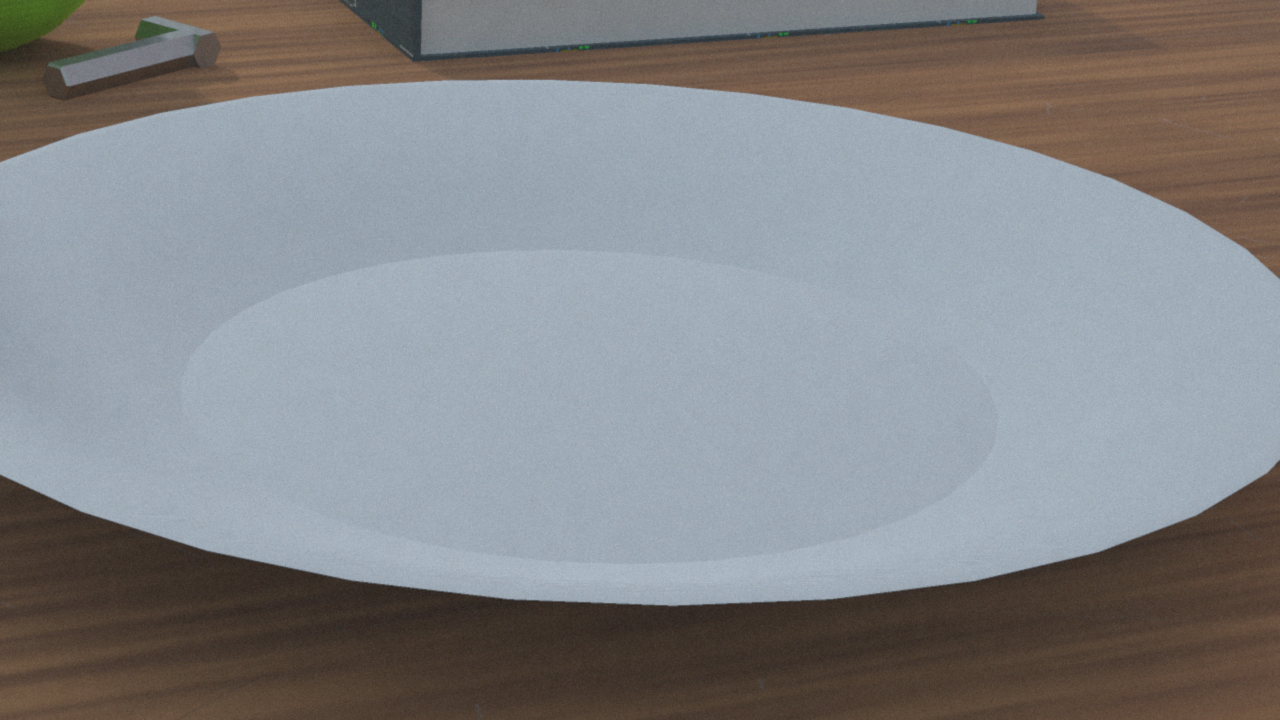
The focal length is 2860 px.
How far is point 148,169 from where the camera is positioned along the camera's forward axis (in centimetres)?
52.6

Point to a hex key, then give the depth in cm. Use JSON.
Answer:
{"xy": [133, 59], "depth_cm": 63.6}

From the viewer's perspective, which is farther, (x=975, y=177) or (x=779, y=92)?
(x=779, y=92)

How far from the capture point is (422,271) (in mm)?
522

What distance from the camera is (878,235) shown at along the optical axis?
1.756 ft

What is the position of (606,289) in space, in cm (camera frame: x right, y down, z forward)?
(-0.6, -1.3, 51.8)

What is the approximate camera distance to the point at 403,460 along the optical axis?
443 mm

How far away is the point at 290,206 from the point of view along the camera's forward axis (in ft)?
1.745

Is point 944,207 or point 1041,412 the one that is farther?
point 944,207

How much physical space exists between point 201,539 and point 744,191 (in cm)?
20.3

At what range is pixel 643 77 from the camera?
663 millimetres

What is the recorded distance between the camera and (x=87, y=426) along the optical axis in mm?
433

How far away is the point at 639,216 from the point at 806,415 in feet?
0.297

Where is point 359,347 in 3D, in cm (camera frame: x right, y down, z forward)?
(-4.8, -0.2, 48.6)

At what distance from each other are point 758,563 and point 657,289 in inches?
4.68

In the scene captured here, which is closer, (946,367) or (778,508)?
(778,508)

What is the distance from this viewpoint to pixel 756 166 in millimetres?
556

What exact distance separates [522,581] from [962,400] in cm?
12.2
